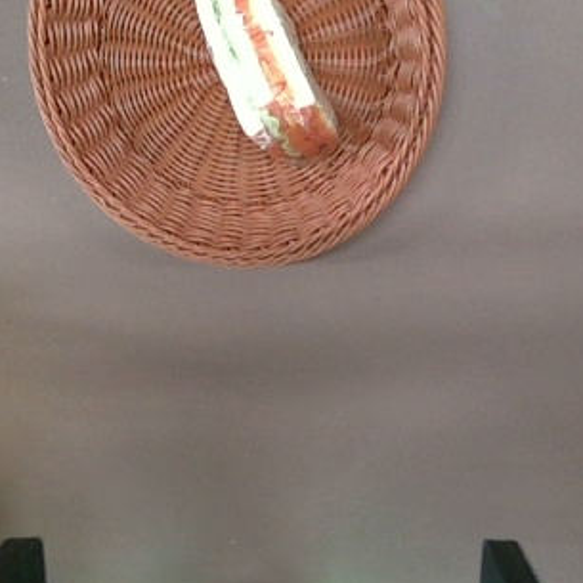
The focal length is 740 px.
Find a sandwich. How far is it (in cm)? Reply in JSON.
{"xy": [283, 111], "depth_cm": 45.4}
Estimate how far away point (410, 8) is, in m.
0.50
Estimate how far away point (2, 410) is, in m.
0.69
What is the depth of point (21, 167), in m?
0.61
